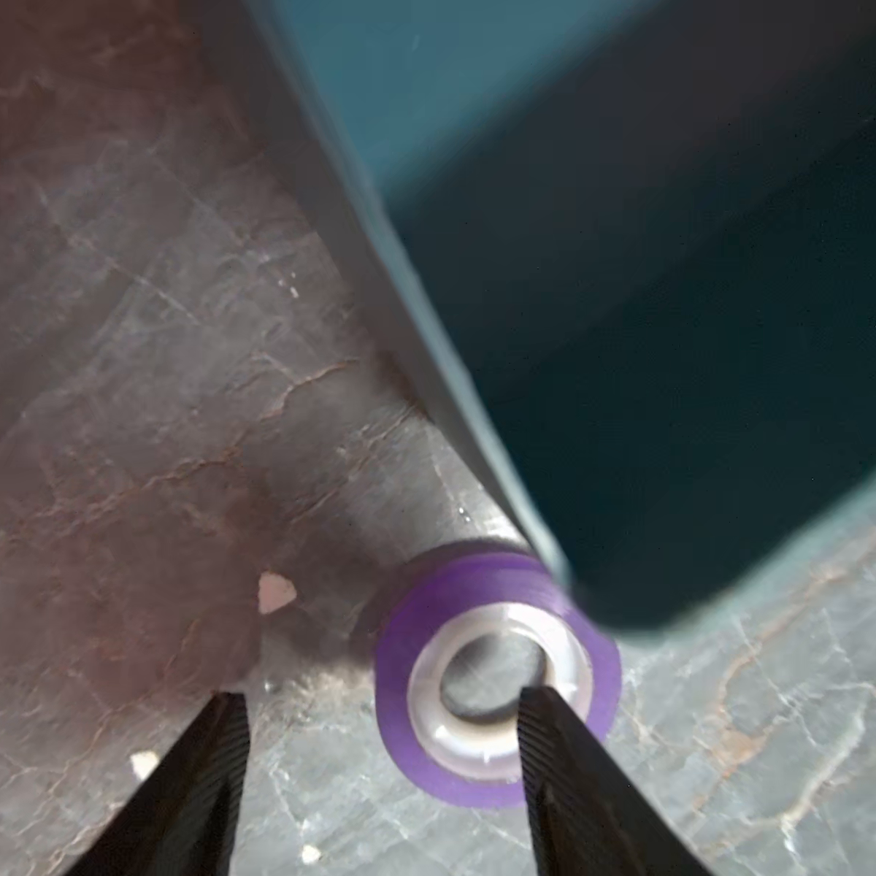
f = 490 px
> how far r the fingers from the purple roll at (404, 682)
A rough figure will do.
approx. 0.01 m
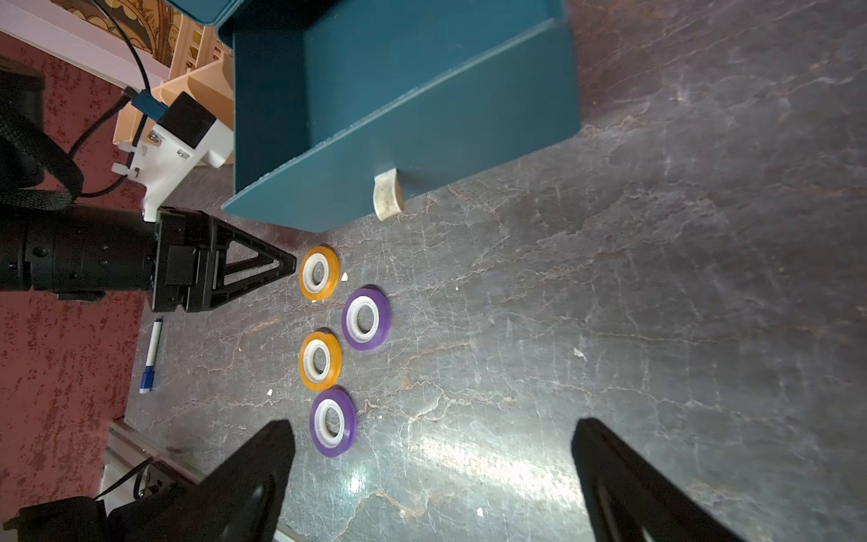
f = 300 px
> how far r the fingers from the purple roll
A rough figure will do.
approx. 0.24 m
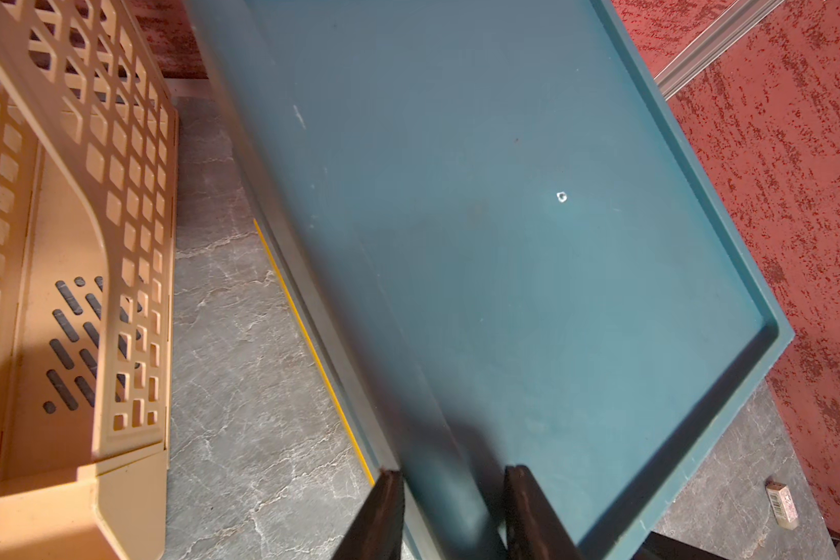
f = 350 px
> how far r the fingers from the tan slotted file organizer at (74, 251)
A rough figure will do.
approx. 0.32 m
